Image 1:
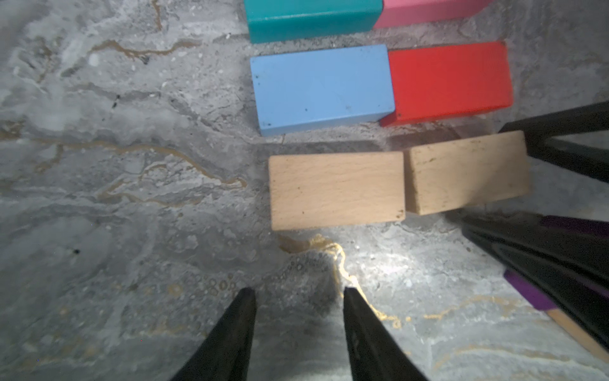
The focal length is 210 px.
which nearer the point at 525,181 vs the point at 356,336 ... The point at 356,336
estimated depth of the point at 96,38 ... 3.7in
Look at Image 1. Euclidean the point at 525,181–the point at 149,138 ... 6.9in
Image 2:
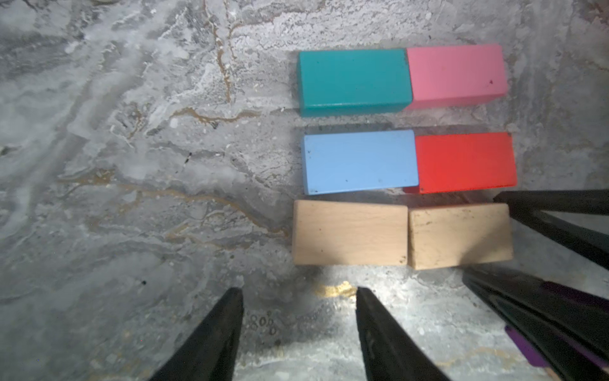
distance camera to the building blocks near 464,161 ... 4.6in
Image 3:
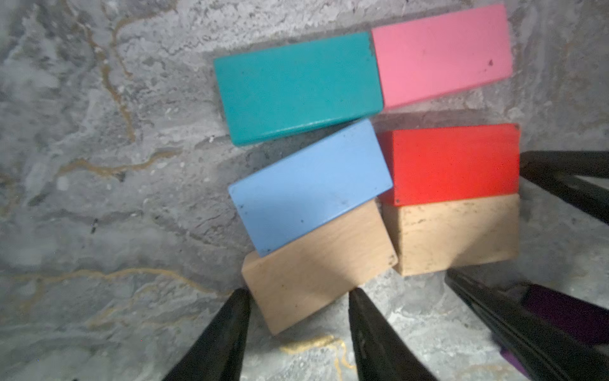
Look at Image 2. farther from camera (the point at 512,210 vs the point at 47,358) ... The point at 512,210
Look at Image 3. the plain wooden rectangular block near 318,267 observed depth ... 3.4in
